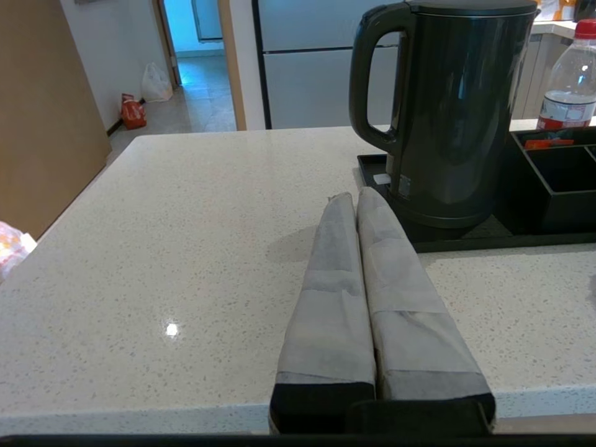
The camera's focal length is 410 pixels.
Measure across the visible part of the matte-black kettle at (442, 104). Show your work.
Real size ≈ 18.2 cm
Endpoints: (349, 84), (509, 119)
Apparent size = √((509 - 349)² + (119 - 84)²) = 164 px
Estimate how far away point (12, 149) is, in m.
1.936
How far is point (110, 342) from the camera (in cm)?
37.8
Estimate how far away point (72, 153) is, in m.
2.489
